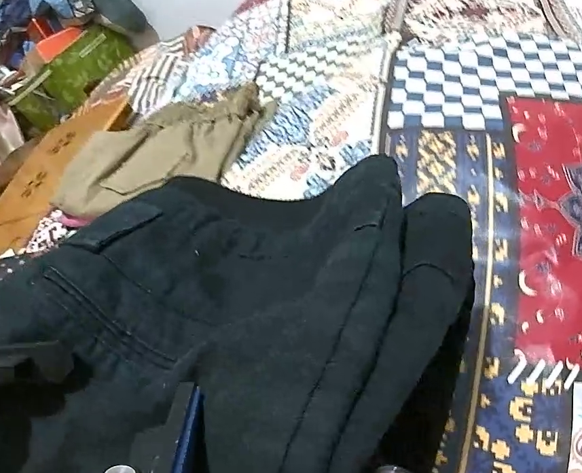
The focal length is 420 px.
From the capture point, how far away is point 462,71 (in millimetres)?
312

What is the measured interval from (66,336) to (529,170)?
279mm

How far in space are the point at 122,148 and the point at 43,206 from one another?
325 mm

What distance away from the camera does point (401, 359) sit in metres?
0.100

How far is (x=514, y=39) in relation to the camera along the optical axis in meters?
0.320

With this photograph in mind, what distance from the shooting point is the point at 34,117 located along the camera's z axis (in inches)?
61.23

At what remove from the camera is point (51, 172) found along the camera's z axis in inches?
30.78

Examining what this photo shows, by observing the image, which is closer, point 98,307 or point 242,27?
point 98,307

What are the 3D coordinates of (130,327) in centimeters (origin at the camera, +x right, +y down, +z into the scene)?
(-7.2, 4.0, 17.5)

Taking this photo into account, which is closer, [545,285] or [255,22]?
[545,285]

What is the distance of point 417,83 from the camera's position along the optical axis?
31.4 centimetres

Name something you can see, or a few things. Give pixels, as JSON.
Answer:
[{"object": "pants", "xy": [261, 287]}]

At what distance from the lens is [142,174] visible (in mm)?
427

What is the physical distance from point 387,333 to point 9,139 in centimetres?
196.6

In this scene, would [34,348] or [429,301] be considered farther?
[34,348]

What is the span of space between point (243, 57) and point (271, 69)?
0.247 ft

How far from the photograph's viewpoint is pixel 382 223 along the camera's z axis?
139mm

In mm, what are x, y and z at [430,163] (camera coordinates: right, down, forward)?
(93, -50, 267)
